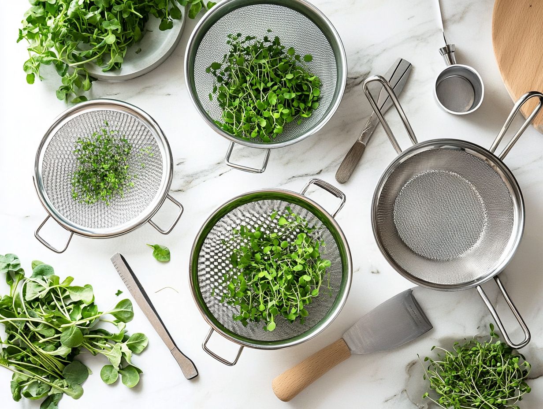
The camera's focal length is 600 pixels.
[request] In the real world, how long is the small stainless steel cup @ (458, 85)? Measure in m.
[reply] 0.090
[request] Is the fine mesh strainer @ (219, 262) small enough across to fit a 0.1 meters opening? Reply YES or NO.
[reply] NO
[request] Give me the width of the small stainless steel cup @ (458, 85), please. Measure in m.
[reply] 0.063
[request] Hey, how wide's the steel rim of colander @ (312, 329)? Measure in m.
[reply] 0.194
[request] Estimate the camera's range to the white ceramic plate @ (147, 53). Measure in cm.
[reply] 75.4
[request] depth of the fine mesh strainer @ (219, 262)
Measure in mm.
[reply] 749
